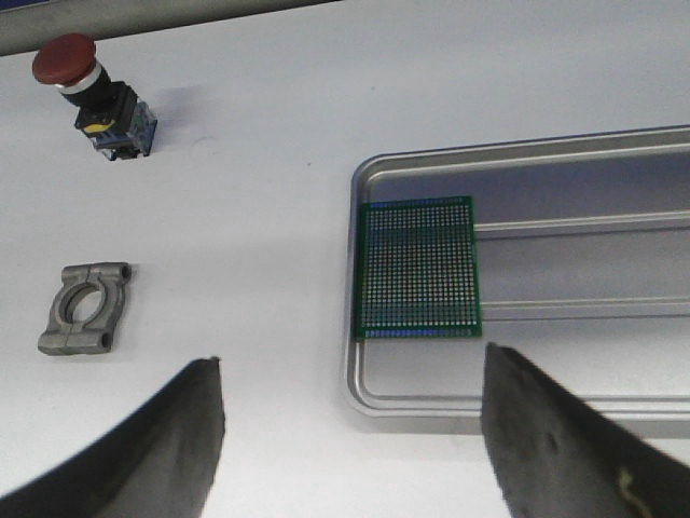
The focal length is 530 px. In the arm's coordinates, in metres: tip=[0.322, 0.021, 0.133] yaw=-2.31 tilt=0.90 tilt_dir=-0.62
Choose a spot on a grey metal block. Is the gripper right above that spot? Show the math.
Grey metal block: at (86, 309)
Where the gripper would land: (405, 476)
Error right in the image: about -0.174 m
Error up in the image: about 0.096 m
Image right, in the arm's axes = (cos(yaw), sin(yaw)) = (cos(-2.31), sin(-2.31)) = (-0.674, -0.739)
Image up, in the arm's axes = (-sin(yaw), cos(yaw)) = (0.739, -0.674)
Move = error right * image right + error up * image up = -0.174 * (-0.674, -0.739) + 0.096 * (0.739, -0.674) = (0.188, 0.064) m
Target = tip + move = (0.322, 0.021) + (0.188, 0.064) = (0.510, 0.085) m
Distance to move = sqrt(0.188^2 + 0.064^2) = 0.199 m
Lined up (within 0.02 m)? 0.199 >= 0.02, so no
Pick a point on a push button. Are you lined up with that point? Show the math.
Push button: at (91, 91)
Where the gripper would land: (405, 476)
Error right in the image: about -0.164 m
Error up in the image: about 0.210 m
Image right, in the arm's axes = (cos(yaw), sin(yaw)) = (cos(-2.31), sin(-2.31)) = (-0.674, -0.739)
Image up, in the arm's axes = (-sin(yaw), cos(yaw)) = (0.739, -0.674)
Move = error right * image right + error up * image up = -0.164 * (-0.674, -0.739) + 0.210 * (0.739, -0.674) = (0.266, -0.020) m
Target = tip + move = (0.322, 0.021) + (0.266, -0.020) = (0.588, 0.001) m
Distance to move = sqrt(0.266^2 + (-0.020)^2) = 0.267 m
Lined up (within 0.02 m)? 0.267 >= 0.02, so no
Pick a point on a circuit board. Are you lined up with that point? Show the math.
Circuit board: at (419, 270)
Where the gripper would land: (405, 476)
Error right in the image: about 0.016 m
Error up in the image: about 0.096 m
Image right, in the arm's axes = (cos(yaw), sin(yaw)) = (cos(-2.31), sin(-2.31)) = (-0.674, -0.739)
Image up, in the arm's axes = (-sin(yaw), cos(yaw)) = (0.739, -0.674)
Move = error right * image right + error up * image up = 0.016 * (-0.674, -0.739) + 0.096 * (0.739, -0.674) = (0.060, -0.077) m
Target = tip + move = (0.322, 0.021) + (0.060, -0.077) = (0.382, -0.056) m
Distance to move = sqrt(0.060^2 + (-0.077)^2) = 0.098 m
Lined up (within 0.02 m)? 0.098 >= 0.02, so no
